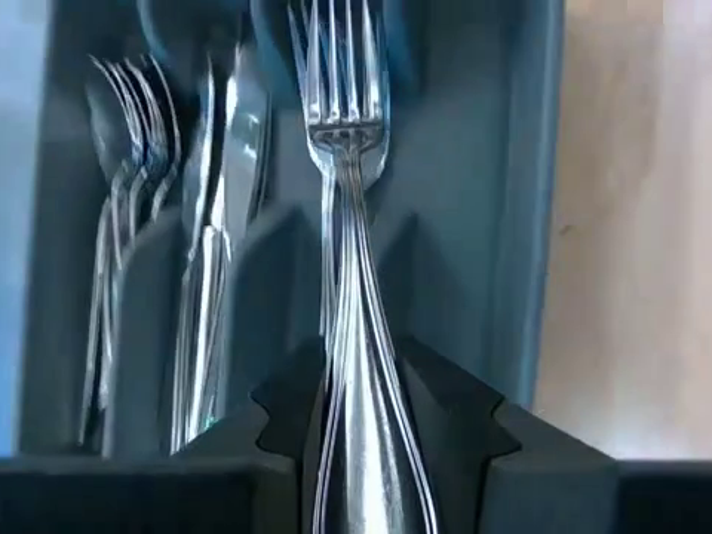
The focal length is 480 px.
I'd like to know which is nearer the camera: the surface at (x=487, y=346) or the surface at (x=83, y=175). Answer in JSON. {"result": "surface at (x=487, y=346)"}
How far back from the lens is the surface at (x=269, y=264)? (Unit: cm) Answer in JSON. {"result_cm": 21.7}
Guess how far the surface at (x=696, y=169) is from the lens. (Unit: cm) Answer in JSON. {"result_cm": 19.3}
distance camera the surface at (x=230, y=52)
(Unit: cm) Answer in JSON. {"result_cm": 23.7}
Between the surface at (x=542, y=217) and the surface at (x=585, y=378), what's closest to the camera? Answer in JSON. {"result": "surface at (x=542, y=217)"}
